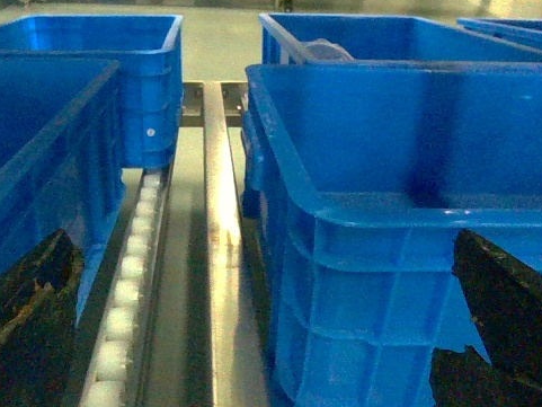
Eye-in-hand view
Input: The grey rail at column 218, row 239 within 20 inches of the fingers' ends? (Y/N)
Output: Y.
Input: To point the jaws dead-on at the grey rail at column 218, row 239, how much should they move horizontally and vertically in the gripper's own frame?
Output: 0.7 inches to the left / 10.2 inches down.
